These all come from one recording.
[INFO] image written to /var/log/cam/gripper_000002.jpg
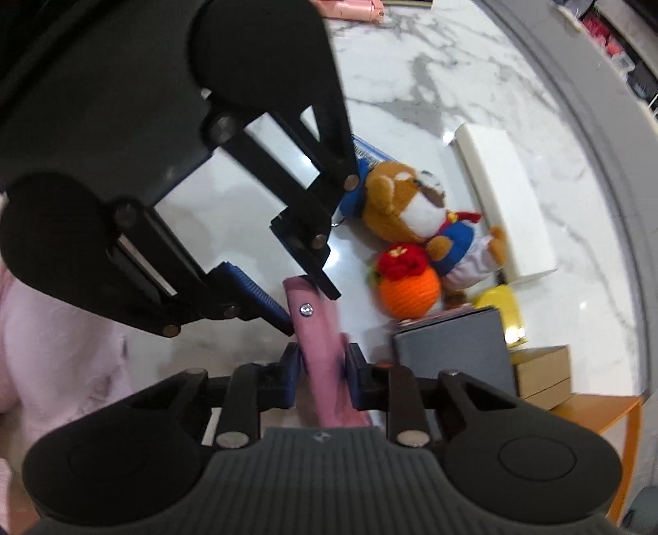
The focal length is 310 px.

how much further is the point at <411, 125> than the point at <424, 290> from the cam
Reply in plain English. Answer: From the camera, the point at <411, 125> is more distant than the point at <424, 290> by 0.075 m.
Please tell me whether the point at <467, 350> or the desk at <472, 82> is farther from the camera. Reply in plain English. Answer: Between the point at <467, 350> and the desk at <472, 82>, the more distant from the lens is the desk at <472, 82>.
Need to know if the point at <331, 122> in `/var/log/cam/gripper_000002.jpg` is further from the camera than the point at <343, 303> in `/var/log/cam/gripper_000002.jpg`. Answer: Nope
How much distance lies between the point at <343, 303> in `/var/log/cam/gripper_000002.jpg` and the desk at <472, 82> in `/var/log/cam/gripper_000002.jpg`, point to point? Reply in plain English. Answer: The Euclidean distance from the point at <343, 303> in `/var/log/cam/gripper_000002.jpg` to the desk at <472, 82> in `/var/log/cam/gripper_000002.jpg` measures 0.327 m.
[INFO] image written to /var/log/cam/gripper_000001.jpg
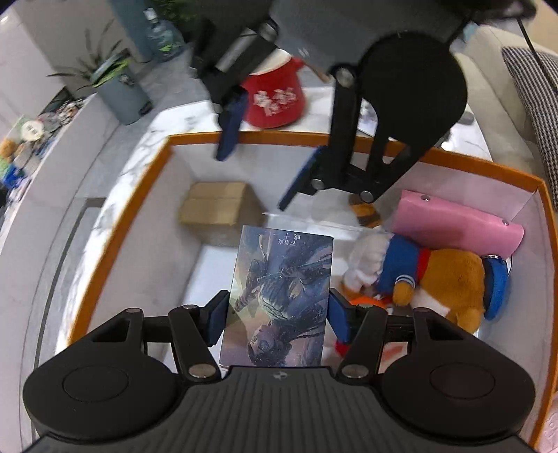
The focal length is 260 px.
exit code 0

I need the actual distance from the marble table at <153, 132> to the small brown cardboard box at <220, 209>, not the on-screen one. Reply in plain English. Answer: The marble table at <153, 132> and the small brown cardboard box at <220, 209> are 0.353 m apart.
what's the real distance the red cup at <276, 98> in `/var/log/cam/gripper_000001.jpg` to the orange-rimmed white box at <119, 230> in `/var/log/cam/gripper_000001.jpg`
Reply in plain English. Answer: As the crow flies, the red cup at <276, 98> in `/var/log/cam/gripper_000001.jpg` to the orange-rimmed white box at <119, 230> in `/var/log/cam/gripper_000001.jpg` is 0.239 m.
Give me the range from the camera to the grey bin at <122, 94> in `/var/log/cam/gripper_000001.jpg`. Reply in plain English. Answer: The picture puts the grey bin at <122, 94> in `/var/log/cam/gripper_000001.jpg` at a depth of 1.141 m.
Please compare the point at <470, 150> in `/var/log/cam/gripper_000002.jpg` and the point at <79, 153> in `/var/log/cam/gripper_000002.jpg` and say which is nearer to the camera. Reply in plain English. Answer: Of the point at <470, 150> in `/var/log/cam/gripper_000002.jpg` and the point at <79, 153> in `/var/log/cam/gripper_000002.jpg`, the shallower in depth is the point at <79, 153> in `/var/log/cam/gripper_000002.jpg`.
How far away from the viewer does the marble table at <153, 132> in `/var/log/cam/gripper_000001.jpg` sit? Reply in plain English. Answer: In camera coordinates, the marble table at <153, 132> in `/var/log/cam/gripper_000001.jpg` has a depth of 0.456 m.
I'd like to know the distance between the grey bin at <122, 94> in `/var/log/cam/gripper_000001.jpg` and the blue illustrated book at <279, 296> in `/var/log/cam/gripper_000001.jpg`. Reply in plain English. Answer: The estimated distance from the blue illustrated book at <279, 296> in `/var/log/cam/gripper_000001.jpg` to the grey bin at <122, 94> in `/var/log/cam/gripper_000001.jpg` is 1.613 m.
